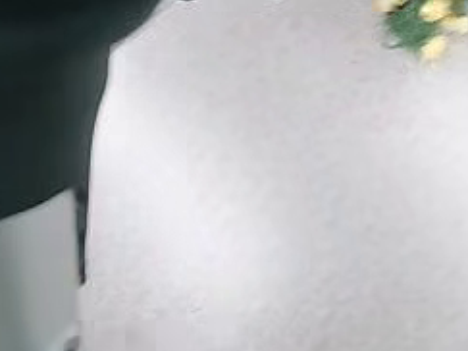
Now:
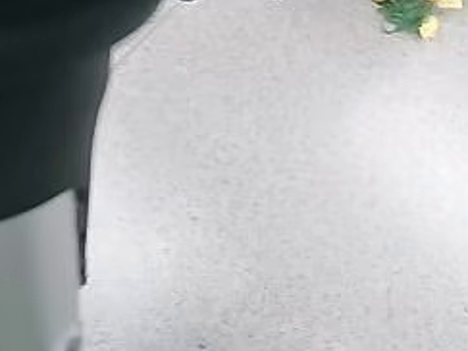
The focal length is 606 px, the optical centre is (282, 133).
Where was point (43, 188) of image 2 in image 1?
on the gripper
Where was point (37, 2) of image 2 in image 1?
on the gripper
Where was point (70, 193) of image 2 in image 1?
on the gripper
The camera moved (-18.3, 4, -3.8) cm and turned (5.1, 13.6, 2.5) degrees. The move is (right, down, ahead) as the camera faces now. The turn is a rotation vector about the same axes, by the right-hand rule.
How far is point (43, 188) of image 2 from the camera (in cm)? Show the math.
Match in image 1: it moves with the camera, so can't triangulate
Depth: about 6.5 cm
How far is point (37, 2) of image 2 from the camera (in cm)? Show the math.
Match in image 1: it moves with the camera, so can't triangulate
Depth: about 5.5 cm
